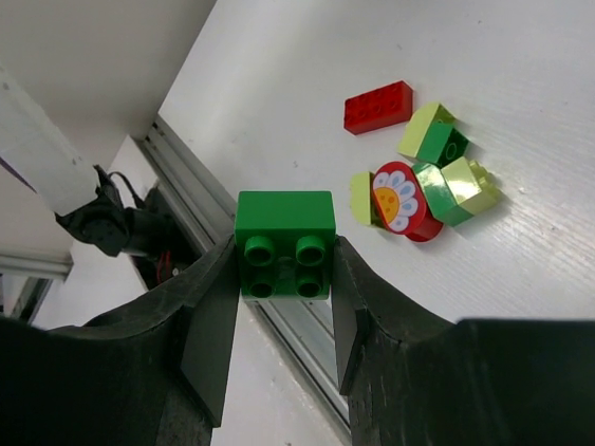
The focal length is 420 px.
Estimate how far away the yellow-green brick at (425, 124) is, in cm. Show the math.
Physical size: about 4.9 cm
Opposite edges: (398, 152), (444, 106)
Size in the image = sqrt((444 - 398)^2 + (152 - 106)^2) = 65 px
Distance = focal length * physical size / size in the image = 420 * 4.9 / 65 = 31.7 cm
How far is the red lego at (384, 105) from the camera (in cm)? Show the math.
Physical size: about 6.4 cm
Opposite edges: (345, 117), (412, 98)
Size in the image = sqrt((412 - 345)^2 + (117 - 98)^2) = 70 px
Distance = focal length * physical size / size in the image = 420 * 6.4 / 70 = 38.4 cm
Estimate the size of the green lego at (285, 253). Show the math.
Physical size: about 3.6 cm
Opposite edges: (285, 191), (285, 296)
Size in the image = 296 - 191 = 105 px
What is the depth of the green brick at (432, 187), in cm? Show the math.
Physical size: about 5.4 cm
Opposite edges: (415, 164), (458, 223)
Size in the image = sqrt((458 - 415)^2 + (223 - 164)^2) = 73 px
Distance = focal length * physical size / size in the image = 420 * 5.4 / 73 = 31.1 cm
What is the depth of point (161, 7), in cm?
71.5
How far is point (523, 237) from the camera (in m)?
0.282
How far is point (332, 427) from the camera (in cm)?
33.4
